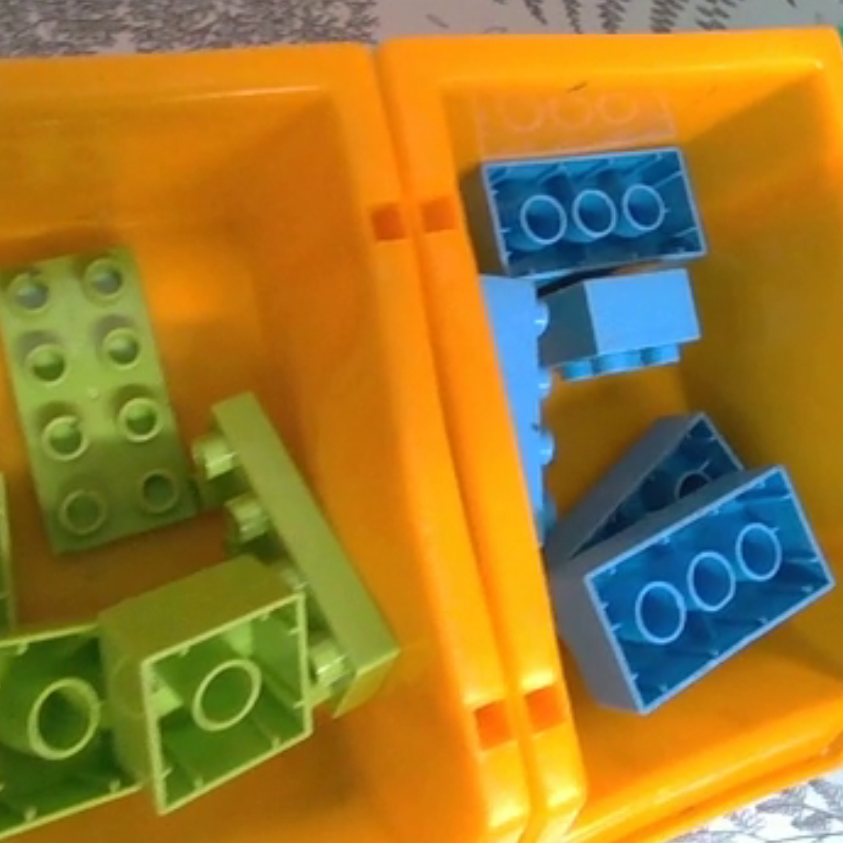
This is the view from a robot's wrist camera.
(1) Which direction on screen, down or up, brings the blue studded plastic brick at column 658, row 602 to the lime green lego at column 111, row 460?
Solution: Up
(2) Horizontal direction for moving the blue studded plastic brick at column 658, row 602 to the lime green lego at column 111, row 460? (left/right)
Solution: Left
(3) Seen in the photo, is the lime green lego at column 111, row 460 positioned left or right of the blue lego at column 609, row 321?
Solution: Left
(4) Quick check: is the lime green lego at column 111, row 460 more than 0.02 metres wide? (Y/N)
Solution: Y
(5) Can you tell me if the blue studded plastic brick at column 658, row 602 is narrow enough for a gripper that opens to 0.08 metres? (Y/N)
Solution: Y
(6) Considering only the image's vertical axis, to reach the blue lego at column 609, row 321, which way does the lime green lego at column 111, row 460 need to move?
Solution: Up
